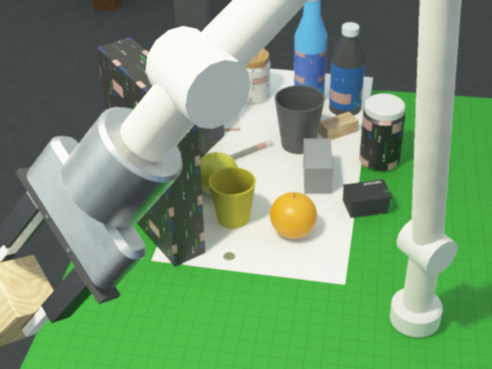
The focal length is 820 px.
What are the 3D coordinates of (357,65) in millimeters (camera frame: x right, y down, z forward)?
(201, -215, 1491)

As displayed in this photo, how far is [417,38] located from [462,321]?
2.46m

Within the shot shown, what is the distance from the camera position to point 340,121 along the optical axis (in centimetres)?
149.8

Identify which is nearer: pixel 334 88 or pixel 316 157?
pixel 316 157

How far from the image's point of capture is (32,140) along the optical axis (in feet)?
9.48

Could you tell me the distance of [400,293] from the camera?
1.14 metres

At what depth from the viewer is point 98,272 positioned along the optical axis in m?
0.64

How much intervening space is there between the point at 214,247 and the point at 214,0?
265.0 centimetres

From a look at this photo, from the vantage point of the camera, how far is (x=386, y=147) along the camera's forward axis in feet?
4.53

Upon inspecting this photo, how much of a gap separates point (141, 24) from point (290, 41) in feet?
2.19

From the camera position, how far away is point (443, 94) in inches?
34.73

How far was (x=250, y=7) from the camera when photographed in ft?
1.92

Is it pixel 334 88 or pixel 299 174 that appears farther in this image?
pixel 334 88

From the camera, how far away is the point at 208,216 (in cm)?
133.2

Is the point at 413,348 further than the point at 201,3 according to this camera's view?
No

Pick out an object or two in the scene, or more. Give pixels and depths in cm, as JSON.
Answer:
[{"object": "block", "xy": [317, 166], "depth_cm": 134.1}, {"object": "box", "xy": [367, 198], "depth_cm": 130.7}]

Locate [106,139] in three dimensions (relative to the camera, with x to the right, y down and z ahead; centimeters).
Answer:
(-10.0, -3.2, 58.8)

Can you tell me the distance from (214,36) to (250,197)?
714 millimetres
